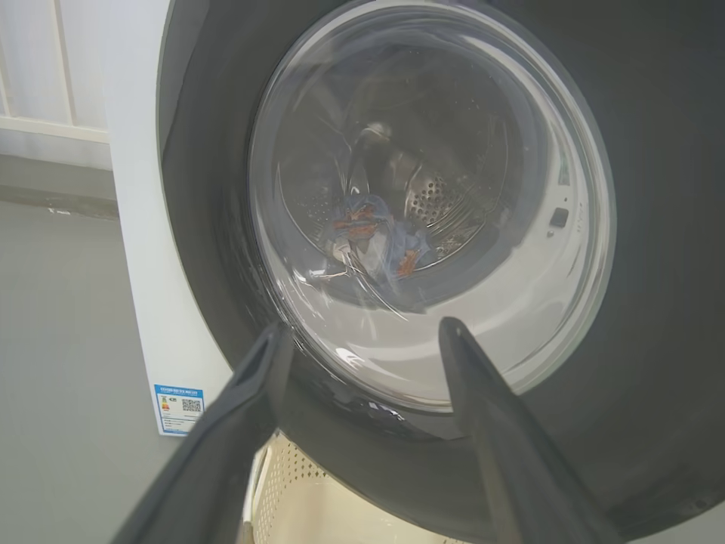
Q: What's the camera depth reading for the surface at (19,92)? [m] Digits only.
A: 0.916
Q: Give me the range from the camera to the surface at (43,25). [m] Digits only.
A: 0.832
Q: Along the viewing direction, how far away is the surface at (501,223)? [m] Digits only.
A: 0.428
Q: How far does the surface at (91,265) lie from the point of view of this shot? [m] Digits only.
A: 0.934
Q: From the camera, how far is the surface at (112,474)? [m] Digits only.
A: 0.527
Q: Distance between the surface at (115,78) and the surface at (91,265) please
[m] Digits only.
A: 0.795
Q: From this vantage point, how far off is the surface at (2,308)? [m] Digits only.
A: 0.763
